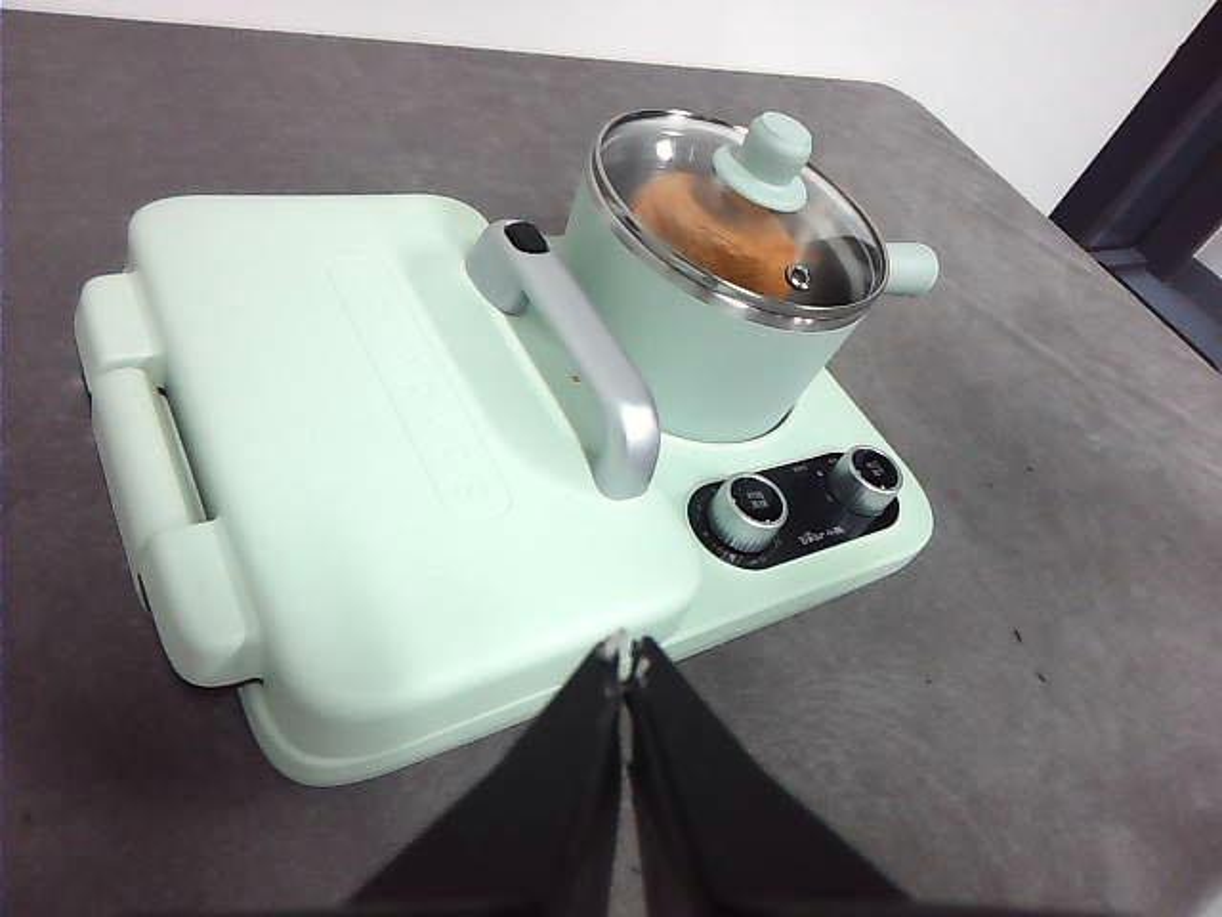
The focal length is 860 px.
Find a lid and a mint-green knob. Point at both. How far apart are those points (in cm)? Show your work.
Lid: pixel (711, 199), depth ≈ 42.9 cm
Mint-green knob: pixel (760, 170), depth ≈ 40.8 cm
Difference across the image ≈ 2.2 cm
Depth difference = 42.9 - 40.8 = 2.1 cm
Straight-line distance = sqrt(difference across the image^2 + depth difference^2) = sqrt(2.2^2 + 2.1^2) = 3.0 cm
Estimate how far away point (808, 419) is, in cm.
48.1
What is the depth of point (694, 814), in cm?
7.7
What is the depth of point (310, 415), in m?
0.324
